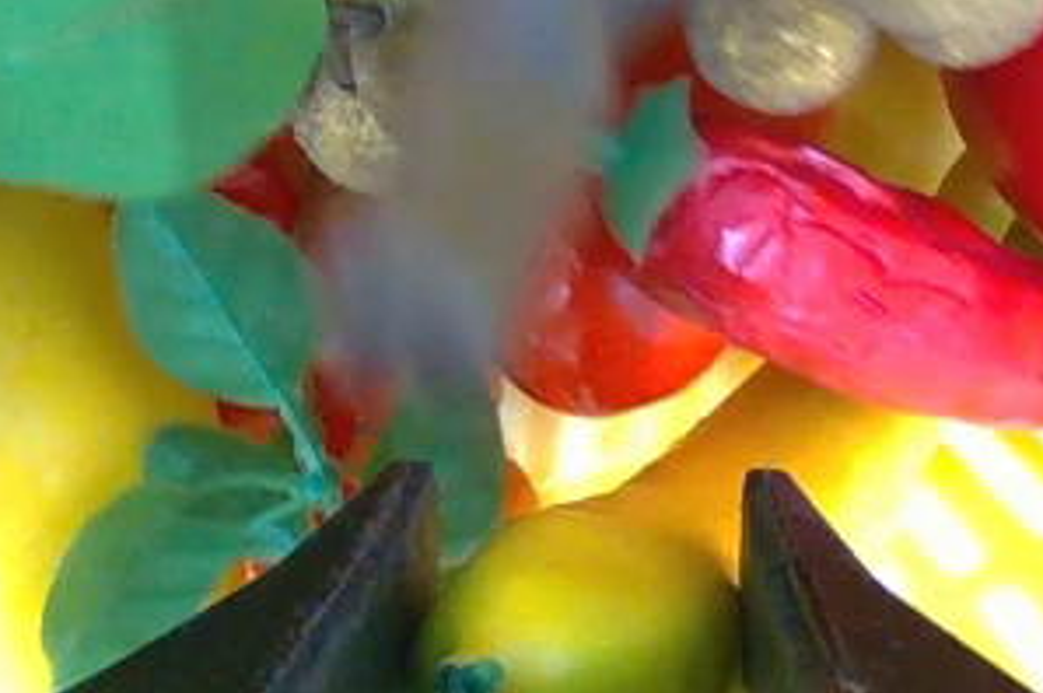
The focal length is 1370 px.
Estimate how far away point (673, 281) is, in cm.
15.6
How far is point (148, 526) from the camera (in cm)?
16.9
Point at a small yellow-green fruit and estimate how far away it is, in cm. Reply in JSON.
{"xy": [575, 656], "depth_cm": 11.7}
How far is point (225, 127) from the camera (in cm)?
9.9
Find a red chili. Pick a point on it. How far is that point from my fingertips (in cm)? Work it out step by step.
Where the fingertips would meet: at (588, 503), depth ≈ 14.9 cm
Red chili: at (855, 281), depth ≈ 15.7 cm
Ahead = object depth - fingertip depth = 15.7 - 14.9 = 0.8 cm
Right of the fingertips ≈ 3.0 cm
Down from the fingertips ≈ -2.4 cm
Straight-line distance = √(ahead² + right² + down²) = √(0.8² + 3.0² + (-2.4)²) = 3.9 cm
